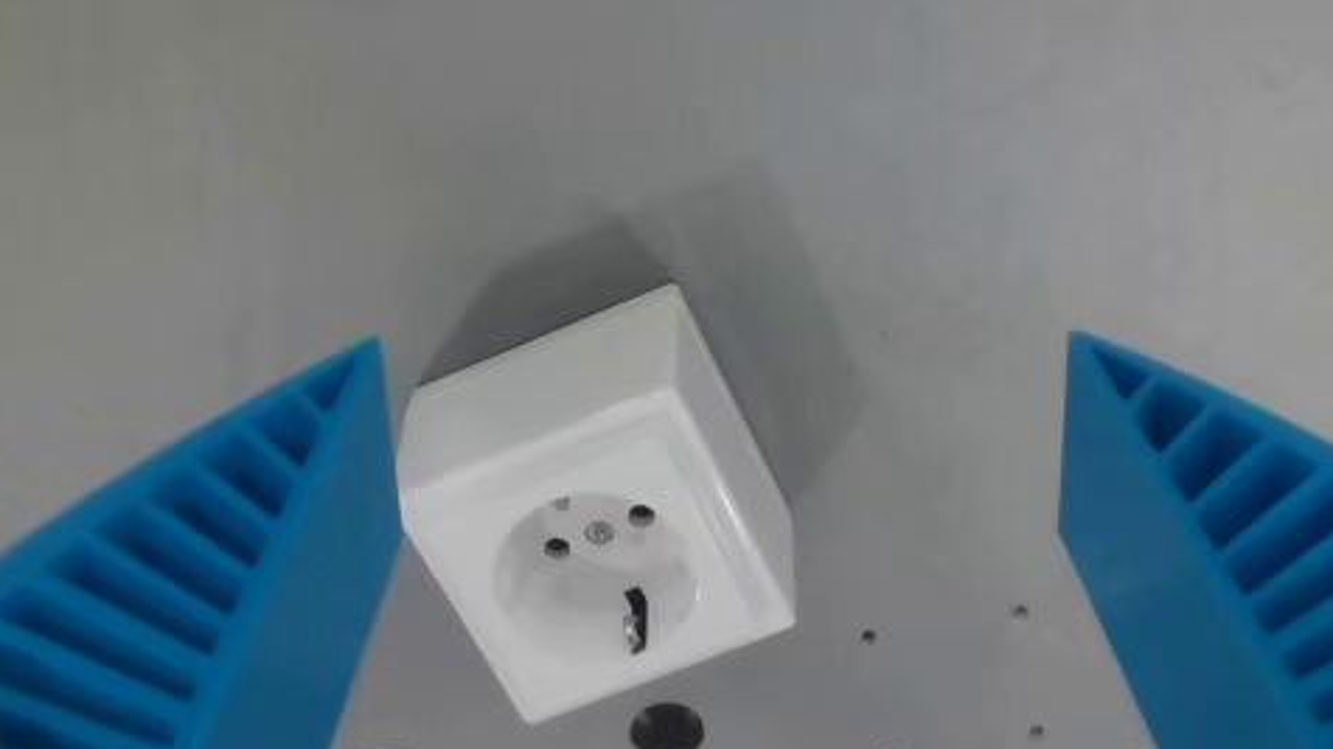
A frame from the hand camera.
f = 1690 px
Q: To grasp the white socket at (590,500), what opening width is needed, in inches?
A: About 2.8 in across.
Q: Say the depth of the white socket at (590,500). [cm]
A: Maybe 33.6 cm.
